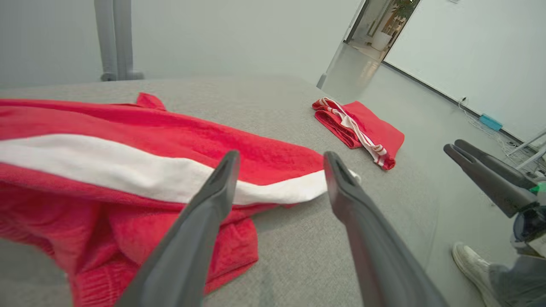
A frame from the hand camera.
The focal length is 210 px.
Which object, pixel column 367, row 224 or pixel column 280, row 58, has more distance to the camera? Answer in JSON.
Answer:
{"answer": "pixel column 280, row 58"}
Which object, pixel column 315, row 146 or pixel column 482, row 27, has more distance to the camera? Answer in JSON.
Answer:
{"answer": "pixel column 482, row 27"}
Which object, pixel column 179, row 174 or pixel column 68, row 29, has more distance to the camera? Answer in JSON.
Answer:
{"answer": "pixel column 68, row 29"}
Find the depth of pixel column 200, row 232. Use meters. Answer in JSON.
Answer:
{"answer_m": 0.067}
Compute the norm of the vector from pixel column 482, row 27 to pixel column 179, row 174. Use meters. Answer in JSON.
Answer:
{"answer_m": 3.612}
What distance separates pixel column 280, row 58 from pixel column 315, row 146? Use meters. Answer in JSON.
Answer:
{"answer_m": 0.691}
